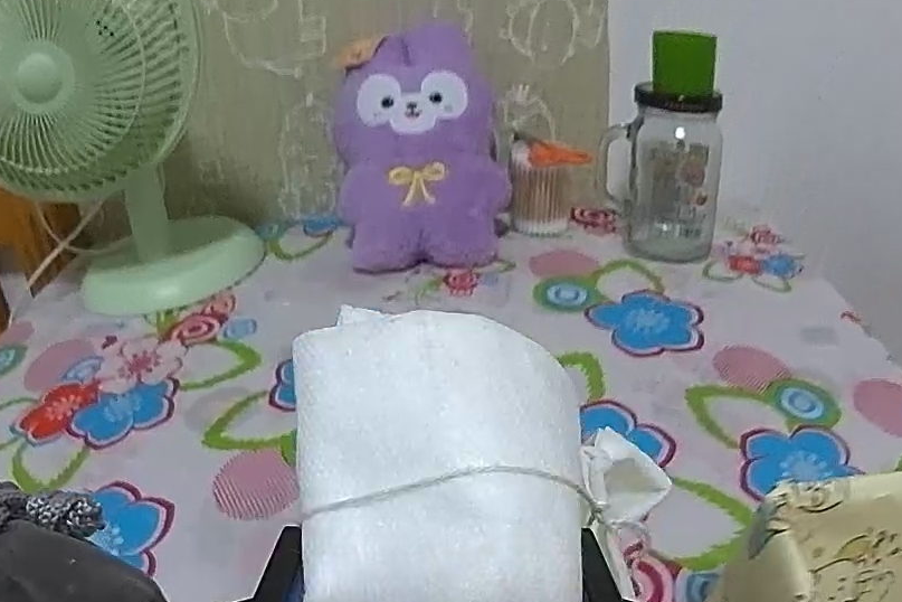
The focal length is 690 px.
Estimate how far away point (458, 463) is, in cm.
10.2
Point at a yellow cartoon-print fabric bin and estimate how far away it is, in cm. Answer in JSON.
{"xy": [862, 554], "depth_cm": 19.4}
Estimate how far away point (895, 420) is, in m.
0.356
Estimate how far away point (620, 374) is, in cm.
41.6
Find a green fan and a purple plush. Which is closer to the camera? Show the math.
Green fan: at (66, 34), depth ≈ 36.4 cm
Purple plush: at (427, 185), depth ≈ 52.4 cm
Compare the depths: 36.4 < 52.4
Closer: green fan
